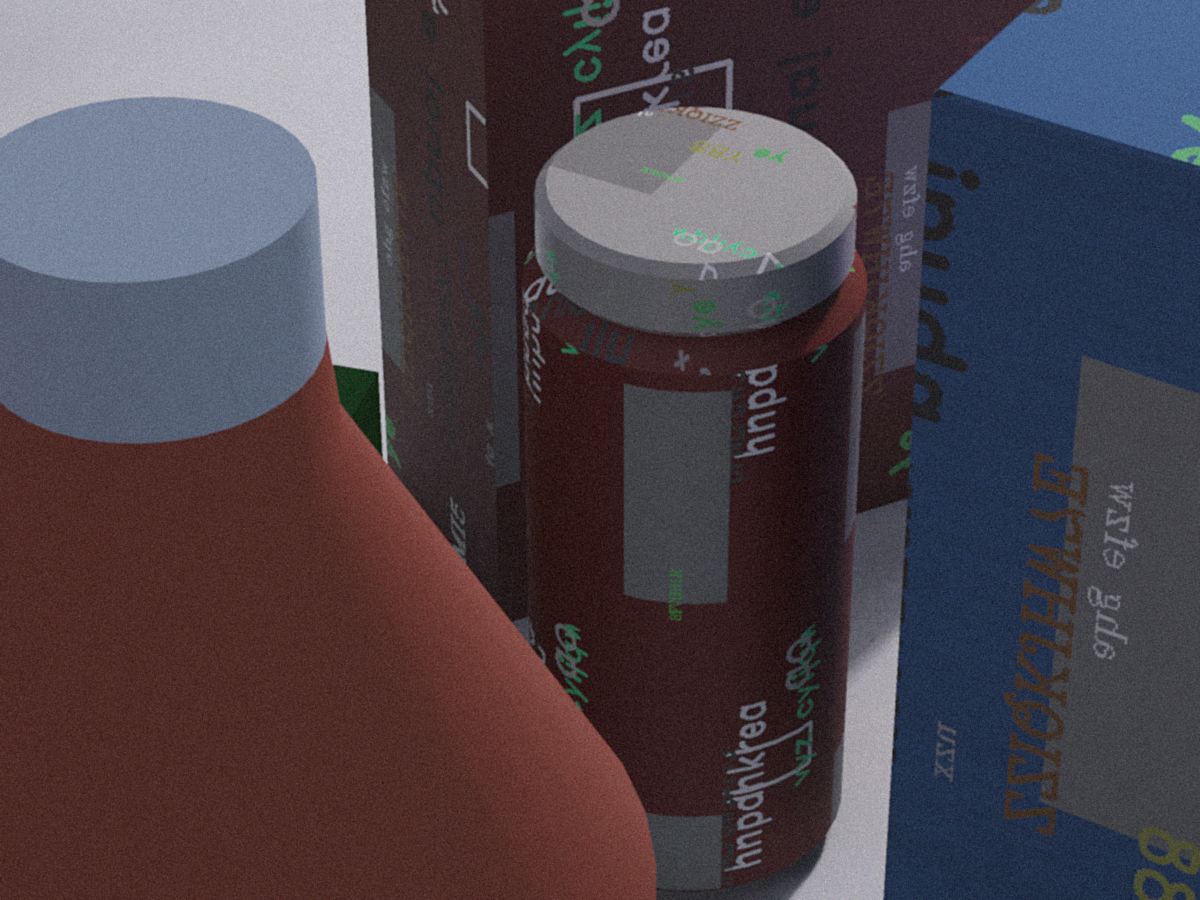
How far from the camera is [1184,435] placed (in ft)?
1.76

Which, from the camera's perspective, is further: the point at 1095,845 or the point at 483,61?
the point at 483,61

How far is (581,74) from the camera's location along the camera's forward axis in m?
0.67

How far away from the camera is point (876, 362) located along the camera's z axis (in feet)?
2.44

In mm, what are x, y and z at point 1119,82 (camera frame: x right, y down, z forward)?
(81, -57, 532)

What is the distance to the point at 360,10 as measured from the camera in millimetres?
962

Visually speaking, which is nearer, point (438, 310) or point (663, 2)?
point (663, 2)

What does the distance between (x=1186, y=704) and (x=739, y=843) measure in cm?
11.9

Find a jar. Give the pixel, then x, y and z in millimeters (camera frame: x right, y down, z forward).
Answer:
(699, 472), at (18, 4, 602)

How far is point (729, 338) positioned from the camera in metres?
0.59

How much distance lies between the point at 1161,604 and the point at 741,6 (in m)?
0.18

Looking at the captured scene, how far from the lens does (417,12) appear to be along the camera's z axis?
2.232 ft

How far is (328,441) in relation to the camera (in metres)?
0.30

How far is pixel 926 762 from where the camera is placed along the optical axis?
1.987 ft

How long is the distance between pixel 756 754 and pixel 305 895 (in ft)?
1.16

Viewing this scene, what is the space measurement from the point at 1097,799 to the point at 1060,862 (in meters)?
0.02

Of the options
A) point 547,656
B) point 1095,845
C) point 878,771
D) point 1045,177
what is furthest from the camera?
point 878,771

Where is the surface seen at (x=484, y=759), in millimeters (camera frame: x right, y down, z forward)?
(-10, 28, 308)
